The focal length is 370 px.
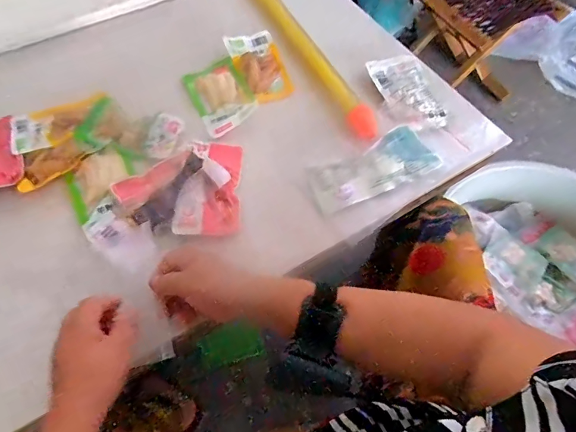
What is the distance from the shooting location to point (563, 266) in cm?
81.1

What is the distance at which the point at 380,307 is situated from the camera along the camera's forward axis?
1.057ft

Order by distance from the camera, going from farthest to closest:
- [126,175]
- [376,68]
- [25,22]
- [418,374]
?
1. [25,22]
2. [376,68]
3. [126,175]
4. [418,374]

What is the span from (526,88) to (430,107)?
97.1 cm

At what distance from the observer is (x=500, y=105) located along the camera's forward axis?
1.155 meters

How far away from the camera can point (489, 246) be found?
81.7 cm

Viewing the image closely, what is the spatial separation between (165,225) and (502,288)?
0.691 meters

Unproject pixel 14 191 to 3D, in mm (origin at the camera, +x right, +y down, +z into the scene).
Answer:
(-339, -31, 460)

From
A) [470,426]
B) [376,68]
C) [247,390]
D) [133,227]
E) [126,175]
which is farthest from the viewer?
[376,68]

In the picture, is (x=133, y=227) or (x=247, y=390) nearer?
(x=247, y=390)

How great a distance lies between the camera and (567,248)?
0.819m

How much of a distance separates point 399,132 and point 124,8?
1.856ft

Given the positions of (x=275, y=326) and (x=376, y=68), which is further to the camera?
(x=376, y=68)

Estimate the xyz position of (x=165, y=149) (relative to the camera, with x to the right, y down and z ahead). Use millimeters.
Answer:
(-162, -89, 490)

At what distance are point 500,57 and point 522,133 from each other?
10.29 inches

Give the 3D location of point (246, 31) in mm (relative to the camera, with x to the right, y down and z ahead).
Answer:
(-80, -358, 718)

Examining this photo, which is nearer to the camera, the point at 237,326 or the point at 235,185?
the point at 237,326

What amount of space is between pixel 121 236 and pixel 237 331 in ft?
0.613

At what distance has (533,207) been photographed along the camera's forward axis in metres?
0.874

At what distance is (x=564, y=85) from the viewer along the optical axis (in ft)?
3.737

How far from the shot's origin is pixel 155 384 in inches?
12.23

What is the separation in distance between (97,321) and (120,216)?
0.154 metres

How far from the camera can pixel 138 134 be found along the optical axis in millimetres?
511
